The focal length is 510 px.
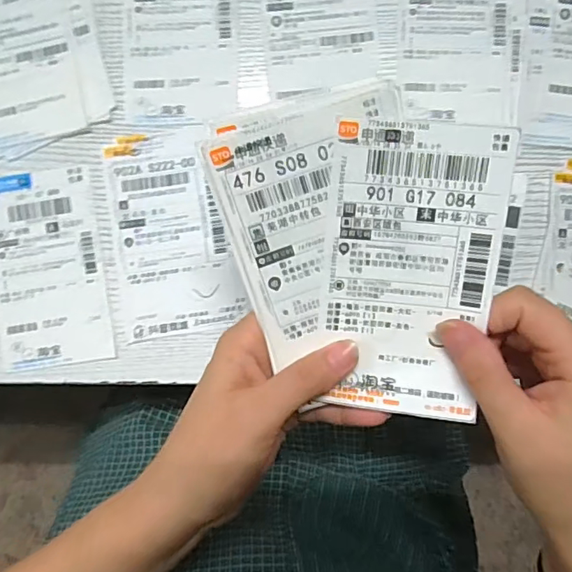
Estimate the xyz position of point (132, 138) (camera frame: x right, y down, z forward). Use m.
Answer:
(-0.102, -0.099, 0.340)

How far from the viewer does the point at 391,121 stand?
21.2cm

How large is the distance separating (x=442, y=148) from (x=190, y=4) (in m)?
0.222

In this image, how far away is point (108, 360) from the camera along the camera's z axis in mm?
341

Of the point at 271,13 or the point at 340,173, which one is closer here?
the point at 340,173

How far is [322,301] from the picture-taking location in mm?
234

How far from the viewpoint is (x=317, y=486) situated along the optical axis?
38.8 cm

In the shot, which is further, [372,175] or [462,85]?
[462,85]

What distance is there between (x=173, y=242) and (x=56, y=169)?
9.3cm

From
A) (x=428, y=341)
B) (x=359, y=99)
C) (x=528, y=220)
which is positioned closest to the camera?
(x=359, y=99)

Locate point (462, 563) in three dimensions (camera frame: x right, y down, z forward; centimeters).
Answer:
(13.9, 21.8, 40.4)

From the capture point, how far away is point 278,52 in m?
0.336

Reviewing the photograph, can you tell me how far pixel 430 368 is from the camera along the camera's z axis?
9.35 inches

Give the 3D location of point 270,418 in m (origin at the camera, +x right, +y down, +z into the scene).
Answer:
(-0.007, 0.057, 0.222)

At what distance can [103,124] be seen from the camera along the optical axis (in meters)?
0.340

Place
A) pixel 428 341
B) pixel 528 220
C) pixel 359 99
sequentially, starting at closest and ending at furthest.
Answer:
pixel 359 99
pixel 428 341
pixel 528 220

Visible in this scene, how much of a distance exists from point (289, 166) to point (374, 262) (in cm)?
5.7

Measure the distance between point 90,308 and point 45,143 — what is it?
11.4 centimetres

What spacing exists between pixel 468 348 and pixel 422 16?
9.20 inches

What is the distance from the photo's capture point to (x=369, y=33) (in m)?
0.333

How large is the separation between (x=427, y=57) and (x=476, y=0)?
0.050 meters

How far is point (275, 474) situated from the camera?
39.0 cm

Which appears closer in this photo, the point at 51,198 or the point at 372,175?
the point at 372,175
